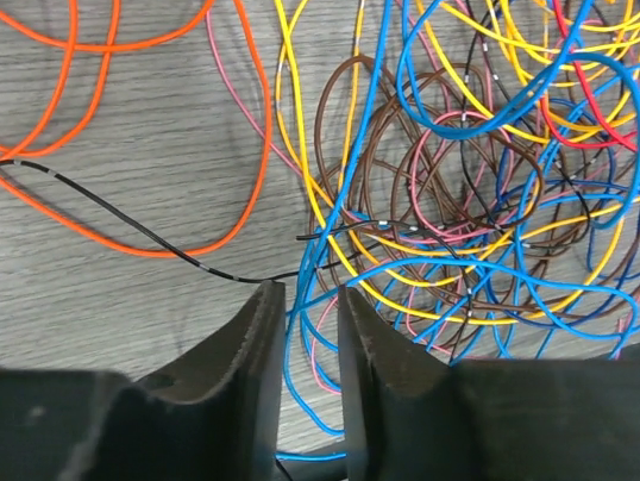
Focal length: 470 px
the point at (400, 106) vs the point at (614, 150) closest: the point at (400, 106)
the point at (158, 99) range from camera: 6.1 in
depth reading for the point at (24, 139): 5.6 in
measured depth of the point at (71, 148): 5.9 in
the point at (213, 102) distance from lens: 6.3 in
